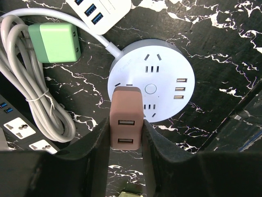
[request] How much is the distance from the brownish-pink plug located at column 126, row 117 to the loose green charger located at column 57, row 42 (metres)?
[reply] Around 0.118 metres, point to point.
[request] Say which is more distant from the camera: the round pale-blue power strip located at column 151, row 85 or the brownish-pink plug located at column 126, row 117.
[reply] The round pale-blue power strip is deeper.
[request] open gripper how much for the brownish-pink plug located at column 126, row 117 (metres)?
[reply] Probably around 0.025 metres.
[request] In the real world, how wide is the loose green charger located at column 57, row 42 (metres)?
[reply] My estimate is 0.049 metres.
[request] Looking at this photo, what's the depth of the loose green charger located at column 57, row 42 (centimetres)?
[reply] Somewhere near 17.2 centimetres.
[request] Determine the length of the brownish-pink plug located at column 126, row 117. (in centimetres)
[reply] 5.4 centimetres or so.
